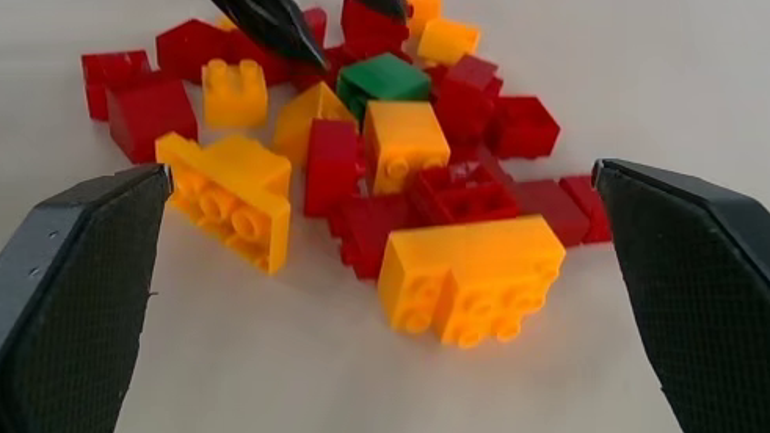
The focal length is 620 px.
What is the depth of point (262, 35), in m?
0.274
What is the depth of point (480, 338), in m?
0.215
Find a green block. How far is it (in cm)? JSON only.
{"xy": [381, 79], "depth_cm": 30.1}
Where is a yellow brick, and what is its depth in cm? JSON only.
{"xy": [447, 41], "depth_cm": 34.9}
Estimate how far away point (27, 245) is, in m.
0.068
